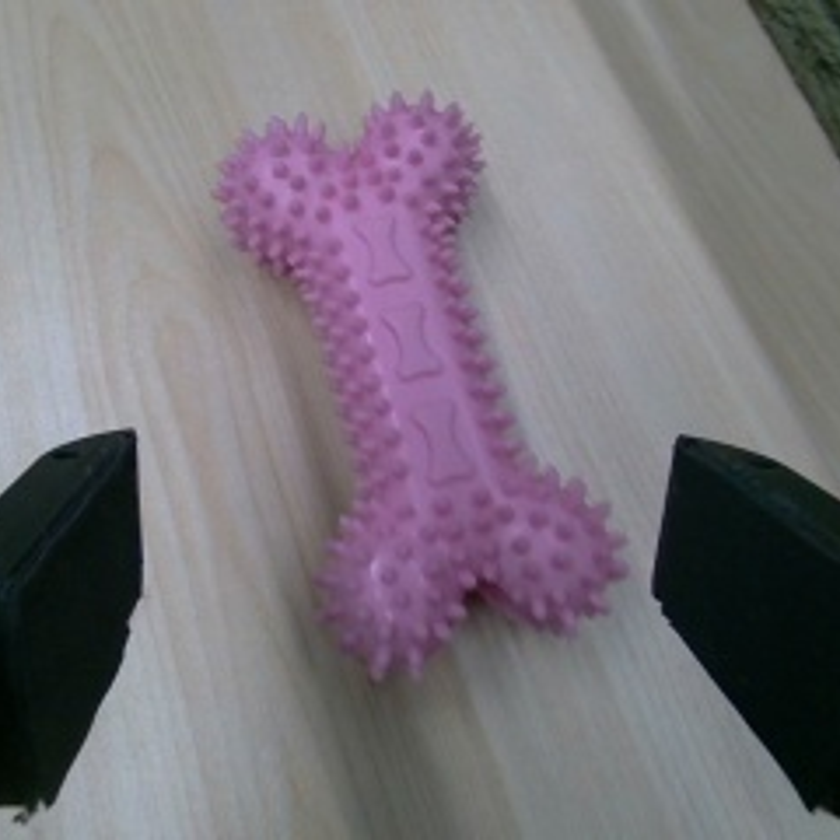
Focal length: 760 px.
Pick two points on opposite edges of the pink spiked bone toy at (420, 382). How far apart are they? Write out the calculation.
Actual span ~ 9.4 cm
Endpoints: (357, 145), (475, 588)
Apparent span = sqrt((475 - 357)**2 + (588 - 145)**2) = 458 px
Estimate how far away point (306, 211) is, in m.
0.156
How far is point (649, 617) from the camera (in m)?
0.159
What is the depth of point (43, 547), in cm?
7.1
